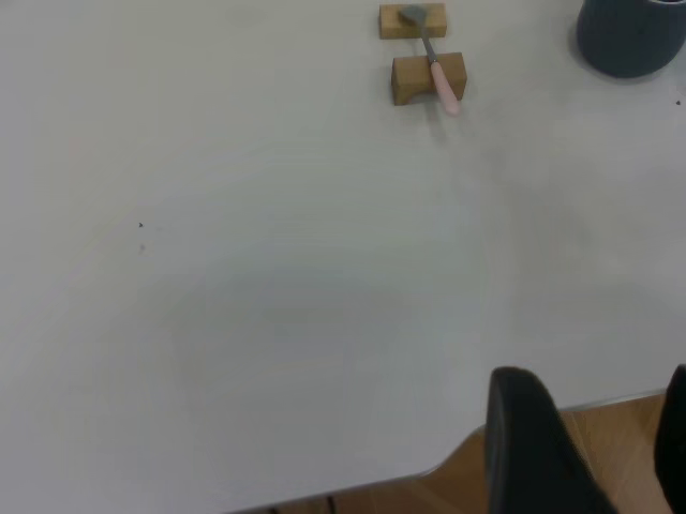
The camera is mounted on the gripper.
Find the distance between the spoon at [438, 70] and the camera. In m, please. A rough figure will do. 0.56 meters
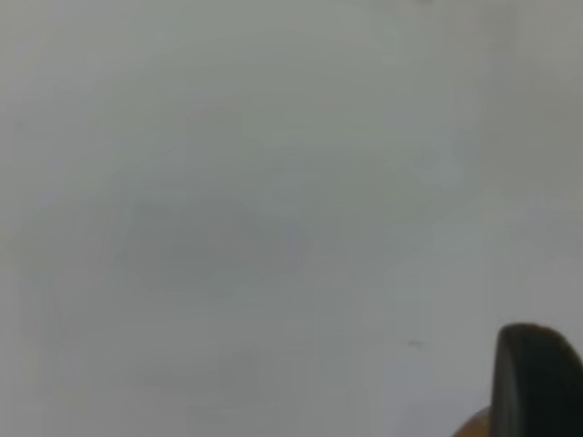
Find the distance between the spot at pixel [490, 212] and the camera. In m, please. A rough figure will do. 0.51 meters
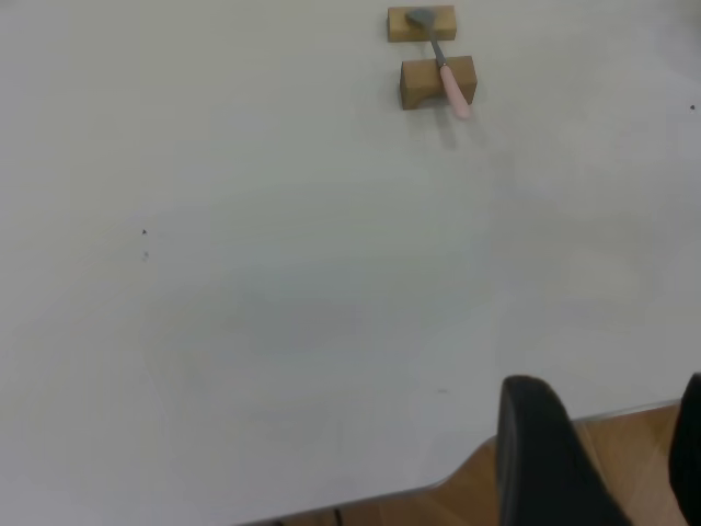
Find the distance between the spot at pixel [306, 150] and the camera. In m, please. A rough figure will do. 0.57 meters
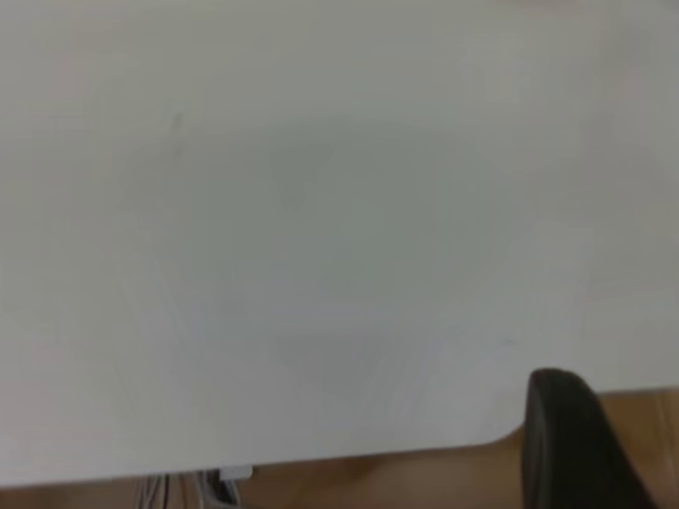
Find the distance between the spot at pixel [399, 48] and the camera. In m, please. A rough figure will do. 0.54 meters
